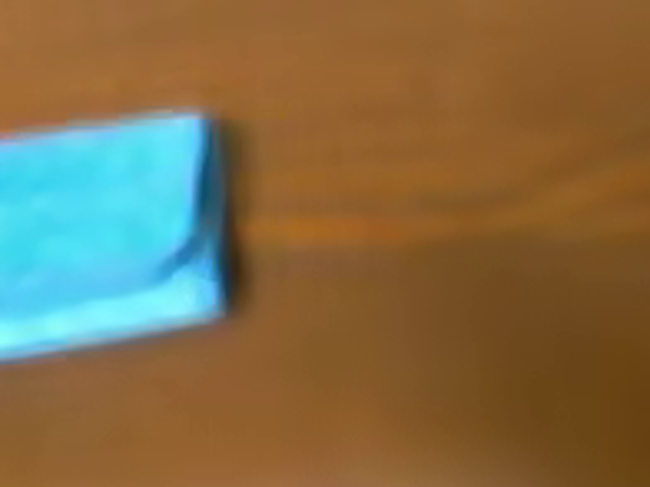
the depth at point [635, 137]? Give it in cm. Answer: Somewhere near 44.2 centimetres.
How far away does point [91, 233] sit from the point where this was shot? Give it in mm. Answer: It's 413 millimetres away.
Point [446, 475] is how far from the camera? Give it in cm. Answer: It's 37.1 centimetres away.
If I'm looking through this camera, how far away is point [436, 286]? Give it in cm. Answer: About 41.3 centimetres.
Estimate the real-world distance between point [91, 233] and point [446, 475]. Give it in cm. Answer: 16.0 centimetres or so.
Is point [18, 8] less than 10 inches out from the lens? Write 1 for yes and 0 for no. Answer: 0
